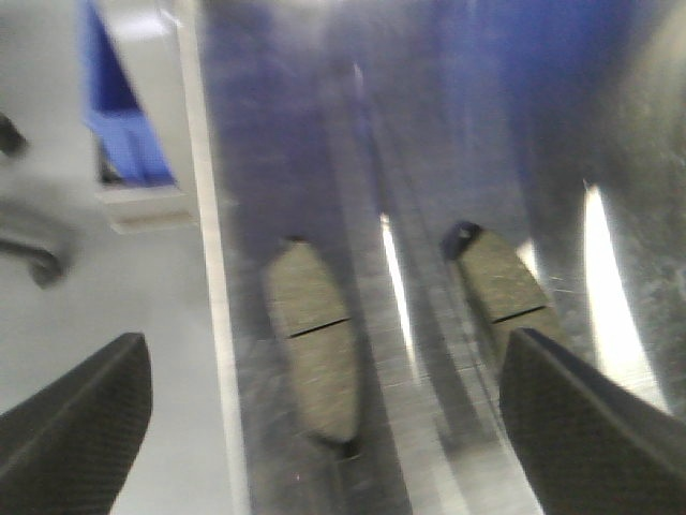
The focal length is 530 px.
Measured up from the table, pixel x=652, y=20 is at zero millimetres.
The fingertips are one hundred forty-six millimetres off the table.
